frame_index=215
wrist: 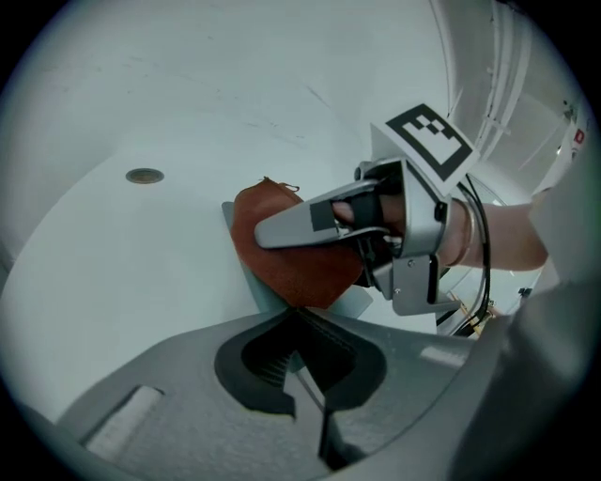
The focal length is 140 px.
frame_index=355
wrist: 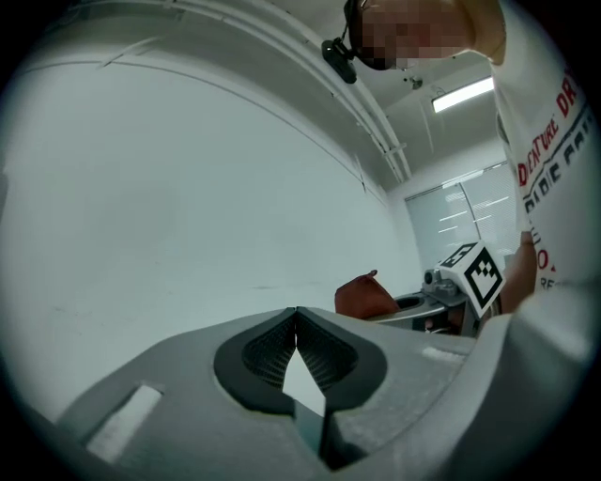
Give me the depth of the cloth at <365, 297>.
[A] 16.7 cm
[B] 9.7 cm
[A]
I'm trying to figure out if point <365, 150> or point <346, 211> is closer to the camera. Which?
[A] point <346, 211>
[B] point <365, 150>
[A]
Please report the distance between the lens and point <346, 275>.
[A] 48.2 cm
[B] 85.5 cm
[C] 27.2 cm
[B]
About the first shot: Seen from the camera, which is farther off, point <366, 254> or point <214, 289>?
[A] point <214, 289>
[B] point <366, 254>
[B]
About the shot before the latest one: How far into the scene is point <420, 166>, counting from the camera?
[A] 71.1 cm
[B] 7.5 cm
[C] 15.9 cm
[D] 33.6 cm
[B]
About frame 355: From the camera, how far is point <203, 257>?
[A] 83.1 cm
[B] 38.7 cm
[B]
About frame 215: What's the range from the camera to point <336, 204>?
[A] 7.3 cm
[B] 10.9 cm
[B]
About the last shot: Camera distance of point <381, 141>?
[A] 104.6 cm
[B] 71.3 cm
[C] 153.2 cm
[C]
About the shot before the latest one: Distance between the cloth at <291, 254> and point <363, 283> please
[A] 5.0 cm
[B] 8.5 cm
[B]
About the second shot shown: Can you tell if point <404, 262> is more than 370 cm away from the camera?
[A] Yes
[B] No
[B]
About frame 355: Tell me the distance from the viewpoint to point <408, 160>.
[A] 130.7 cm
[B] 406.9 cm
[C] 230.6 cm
[C]
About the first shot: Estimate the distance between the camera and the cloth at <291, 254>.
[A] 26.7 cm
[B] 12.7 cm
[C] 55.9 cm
[B]
